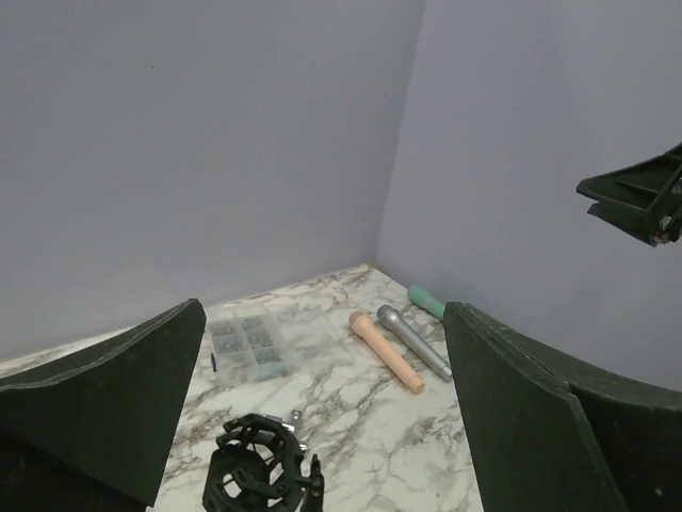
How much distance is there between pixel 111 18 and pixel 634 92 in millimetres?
857

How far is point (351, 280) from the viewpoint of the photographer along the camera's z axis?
115.6 centimetres

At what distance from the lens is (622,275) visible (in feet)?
2.572

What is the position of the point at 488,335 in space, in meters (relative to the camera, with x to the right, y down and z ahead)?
(0.038, 0.019, 0.108)

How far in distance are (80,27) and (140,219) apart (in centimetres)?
31.4

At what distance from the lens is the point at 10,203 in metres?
0.632

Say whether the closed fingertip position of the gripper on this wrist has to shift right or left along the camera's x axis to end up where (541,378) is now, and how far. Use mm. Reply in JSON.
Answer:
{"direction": "right", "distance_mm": 45}

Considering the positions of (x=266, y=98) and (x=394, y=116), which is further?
(x=394, y=116)

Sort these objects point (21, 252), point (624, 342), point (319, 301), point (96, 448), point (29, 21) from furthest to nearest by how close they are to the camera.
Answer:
point (319, 301) > point (624, 342) > point (21, 252) > point (29, 21) > point (96, 448)

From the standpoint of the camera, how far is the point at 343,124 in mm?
983

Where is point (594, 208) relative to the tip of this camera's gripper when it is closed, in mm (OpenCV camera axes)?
(331, -87, 388)

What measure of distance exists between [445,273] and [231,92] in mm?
672

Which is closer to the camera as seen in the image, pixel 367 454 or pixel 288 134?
pixel 367 454

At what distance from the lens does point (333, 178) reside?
1038mm

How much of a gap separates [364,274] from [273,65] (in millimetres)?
608

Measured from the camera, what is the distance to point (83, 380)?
0.081 metres

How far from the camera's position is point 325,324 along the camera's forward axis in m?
0.954

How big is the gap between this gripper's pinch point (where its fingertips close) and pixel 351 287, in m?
0.973

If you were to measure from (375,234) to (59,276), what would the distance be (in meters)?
0.797

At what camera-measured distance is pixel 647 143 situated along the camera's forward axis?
716mm

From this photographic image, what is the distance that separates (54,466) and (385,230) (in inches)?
46.58

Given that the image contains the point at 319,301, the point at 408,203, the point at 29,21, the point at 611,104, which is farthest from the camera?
the point at 408,203

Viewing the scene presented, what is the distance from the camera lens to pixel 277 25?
778 millimetres

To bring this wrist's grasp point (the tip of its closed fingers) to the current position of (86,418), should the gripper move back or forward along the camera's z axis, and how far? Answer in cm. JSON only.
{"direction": "back", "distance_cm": 6.8}

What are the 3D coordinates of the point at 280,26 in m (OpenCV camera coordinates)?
(-0.119, -0.443, 0.782)

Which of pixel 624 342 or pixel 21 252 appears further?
pixel 624 342

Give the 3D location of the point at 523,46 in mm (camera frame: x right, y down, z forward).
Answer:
(364, -434, 835)
